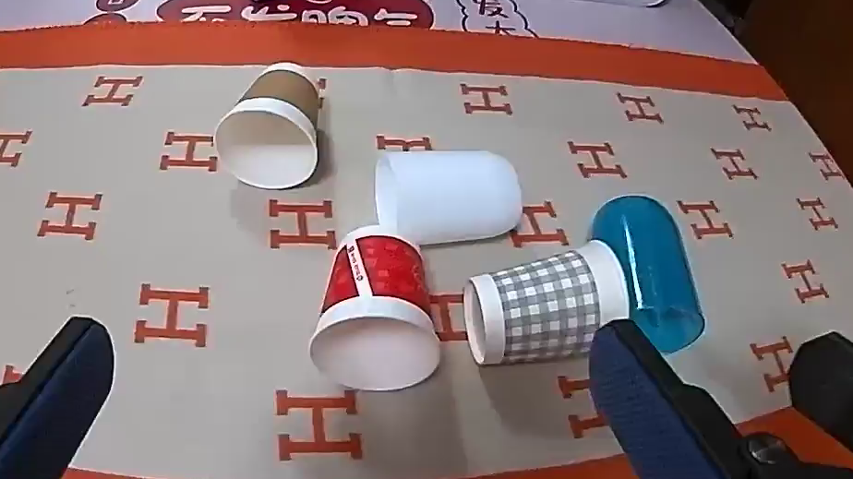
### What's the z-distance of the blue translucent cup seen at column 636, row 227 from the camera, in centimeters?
34.5 cm

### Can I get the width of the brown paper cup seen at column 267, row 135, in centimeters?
6.8 cm

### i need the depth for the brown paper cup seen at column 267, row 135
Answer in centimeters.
40.3 cm

